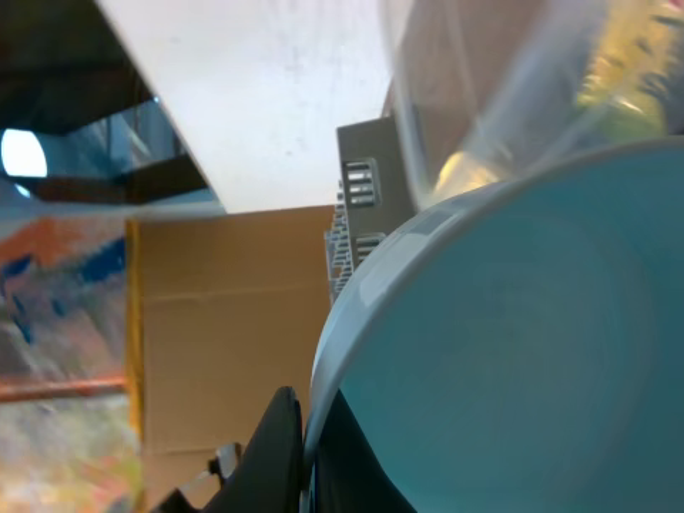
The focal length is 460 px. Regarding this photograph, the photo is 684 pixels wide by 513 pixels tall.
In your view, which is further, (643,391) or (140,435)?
(140,435)

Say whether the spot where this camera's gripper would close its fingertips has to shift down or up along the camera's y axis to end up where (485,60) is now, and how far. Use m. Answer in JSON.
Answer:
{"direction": "up", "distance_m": 0.189}

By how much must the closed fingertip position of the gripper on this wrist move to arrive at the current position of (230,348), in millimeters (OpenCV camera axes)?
(-282, 204, 1085)

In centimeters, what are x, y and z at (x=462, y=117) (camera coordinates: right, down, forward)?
(11.0, -12.8, 43.6)

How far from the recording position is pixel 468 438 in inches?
5.78

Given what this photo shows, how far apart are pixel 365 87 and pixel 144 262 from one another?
814mm

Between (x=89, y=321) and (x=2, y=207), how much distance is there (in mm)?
428

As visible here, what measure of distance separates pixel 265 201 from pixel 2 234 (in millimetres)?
765

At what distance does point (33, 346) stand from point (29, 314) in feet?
0.30

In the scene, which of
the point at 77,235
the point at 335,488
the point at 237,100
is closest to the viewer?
the point at 335,488

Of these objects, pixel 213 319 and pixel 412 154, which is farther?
pixel 213 319

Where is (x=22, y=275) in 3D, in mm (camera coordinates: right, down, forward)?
(-886, 54, 1198)

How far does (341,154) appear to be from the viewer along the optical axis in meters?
0.56

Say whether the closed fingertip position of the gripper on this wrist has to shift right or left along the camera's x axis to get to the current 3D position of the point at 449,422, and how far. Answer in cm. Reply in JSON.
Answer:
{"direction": "right", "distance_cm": 4.2}

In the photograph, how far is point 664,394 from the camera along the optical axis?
0.14 m

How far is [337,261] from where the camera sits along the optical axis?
1.00 meters

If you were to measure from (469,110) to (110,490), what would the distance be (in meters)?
1.22

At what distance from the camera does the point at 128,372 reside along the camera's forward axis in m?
1.16

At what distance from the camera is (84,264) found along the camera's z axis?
1.21m

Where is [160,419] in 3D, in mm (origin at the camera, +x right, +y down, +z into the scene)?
(-463, 417, 1140)

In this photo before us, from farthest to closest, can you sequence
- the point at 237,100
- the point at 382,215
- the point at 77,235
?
the point at 77,235
the point at 237,100
the point at 382,215

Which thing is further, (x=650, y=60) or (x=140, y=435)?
(x=140, y=435)

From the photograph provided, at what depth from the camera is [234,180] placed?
3.355ft

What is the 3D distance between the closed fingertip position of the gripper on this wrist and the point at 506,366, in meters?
0.08

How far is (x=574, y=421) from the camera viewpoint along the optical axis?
0.477ft

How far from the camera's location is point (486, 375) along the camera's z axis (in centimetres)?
14.4

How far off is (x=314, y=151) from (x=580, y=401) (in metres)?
0.81
